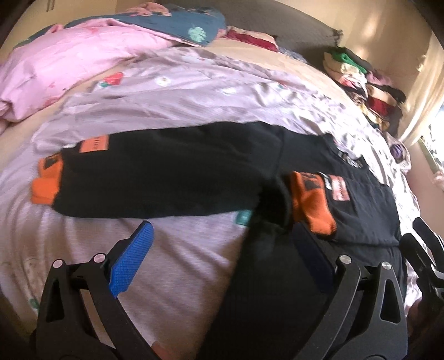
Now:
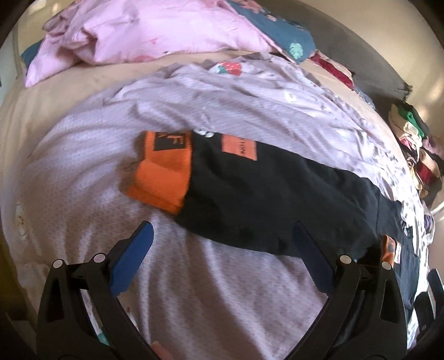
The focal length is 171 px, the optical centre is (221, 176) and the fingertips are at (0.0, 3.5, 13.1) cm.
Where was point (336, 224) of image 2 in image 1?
[189, 177]
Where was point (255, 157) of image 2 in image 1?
[106, 146]
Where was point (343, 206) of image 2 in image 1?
[206, 156]
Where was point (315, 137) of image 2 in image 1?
[180, 106]
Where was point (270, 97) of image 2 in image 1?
[139, 90]
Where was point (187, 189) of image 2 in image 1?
[58, 187]
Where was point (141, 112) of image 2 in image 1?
[38, 148]
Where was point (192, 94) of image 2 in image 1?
[74, 118]
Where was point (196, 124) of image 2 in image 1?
[69, 141]
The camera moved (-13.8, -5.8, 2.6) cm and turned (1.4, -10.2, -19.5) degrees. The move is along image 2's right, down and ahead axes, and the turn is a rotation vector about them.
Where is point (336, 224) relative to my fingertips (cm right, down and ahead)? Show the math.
In image 1: (189, 177)
Lens distortion: too large to triangulate
Estimated depth ≈ 16.7 cm
Right of the camera ≈ 13.9 cm
Down from the camera ≈ 5.8 cm
Offset = (right, down, depth) - fingertips = (13.9, 5.8, 16.7) - (0.0, 3.5, 13.1) = (13.9, 2.3, 3.6) cm
Is that point where the fingertips would close? no
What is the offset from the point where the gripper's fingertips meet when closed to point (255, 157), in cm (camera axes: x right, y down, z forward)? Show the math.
In image 1: (106, 146)
Lens distortion: too large to triangulate
Estimated depth ≈ 19.1 cm
Right of the camera = (x - centre x) * depth / focal length = (255 - 221) * 19.1 / 171 = 3.8 cm
Down from the camera = (y - centre y) * depth / focal length = (157 - 176) * 19.1 / 171 = -2.1 cm
Offset = (right, down, depth) - fingertips = (3.8, -2.1, 19.1) - (0.0, 3.5, 13.1) = (3.8, -5.6, 6.0) cm
Is that point where the fingertips would close? no
